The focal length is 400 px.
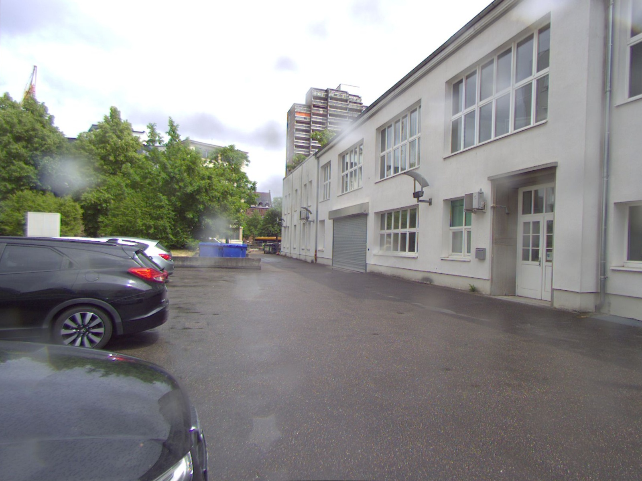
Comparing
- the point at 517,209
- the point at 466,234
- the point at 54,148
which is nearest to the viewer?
the point at 517,209

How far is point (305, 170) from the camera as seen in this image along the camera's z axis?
35757mm

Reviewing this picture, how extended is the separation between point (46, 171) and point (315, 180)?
79.2ft

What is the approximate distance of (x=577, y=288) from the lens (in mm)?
9119

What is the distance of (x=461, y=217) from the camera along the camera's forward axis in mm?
13859

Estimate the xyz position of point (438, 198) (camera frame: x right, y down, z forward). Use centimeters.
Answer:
(443, -153, 1476)

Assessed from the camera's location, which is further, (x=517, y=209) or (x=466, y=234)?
(x=466, y=234)

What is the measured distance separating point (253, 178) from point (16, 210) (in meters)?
37.7

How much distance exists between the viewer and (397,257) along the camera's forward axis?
59.2ft

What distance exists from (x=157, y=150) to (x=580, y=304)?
27.8 m

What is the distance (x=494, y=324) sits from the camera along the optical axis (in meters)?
12.0

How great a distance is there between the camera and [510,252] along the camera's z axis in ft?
39.7

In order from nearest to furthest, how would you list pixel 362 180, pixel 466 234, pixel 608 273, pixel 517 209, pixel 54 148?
pixel 608 273 < pixel 517 209 < pixel 466 234 < pixel 362 180 < pixel 54 148

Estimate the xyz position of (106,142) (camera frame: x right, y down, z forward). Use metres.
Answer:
(-21.39, -9.44, 40.11)

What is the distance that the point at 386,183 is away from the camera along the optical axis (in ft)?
63.4

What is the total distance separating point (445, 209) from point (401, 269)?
385 cm

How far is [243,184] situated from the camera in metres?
57.8

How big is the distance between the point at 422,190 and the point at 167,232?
17.9 m

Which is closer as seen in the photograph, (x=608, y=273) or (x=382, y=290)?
(x=608, y=273)

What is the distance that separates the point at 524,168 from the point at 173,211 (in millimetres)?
23408

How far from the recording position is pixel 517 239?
12023mm

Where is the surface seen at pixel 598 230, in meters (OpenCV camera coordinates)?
(6.46, -0.23, 8.99)

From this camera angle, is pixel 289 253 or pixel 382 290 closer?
pixel 382 290
